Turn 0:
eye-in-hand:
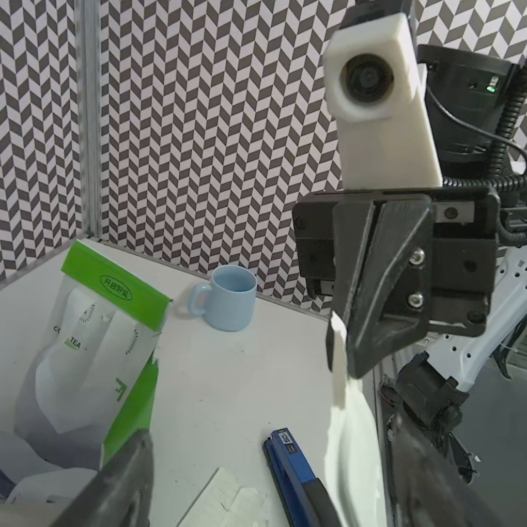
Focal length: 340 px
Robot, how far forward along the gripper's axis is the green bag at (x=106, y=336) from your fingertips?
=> 19.0 cm
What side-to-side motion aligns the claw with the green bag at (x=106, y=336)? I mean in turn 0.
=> 14.2 cm to the left
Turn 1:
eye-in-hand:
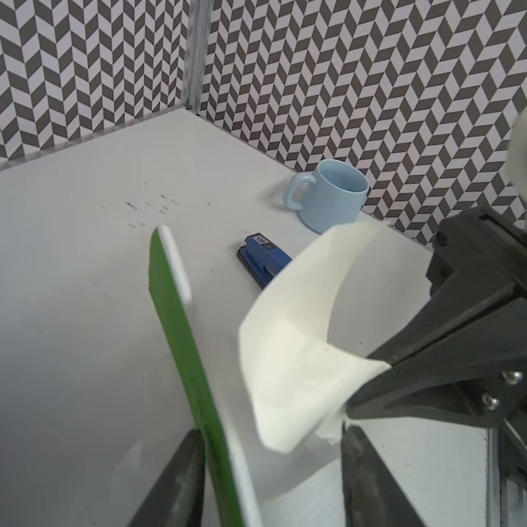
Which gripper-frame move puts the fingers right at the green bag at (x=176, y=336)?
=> 2.4 cm to the left / 1.9 cm up / 1.6 cm forward
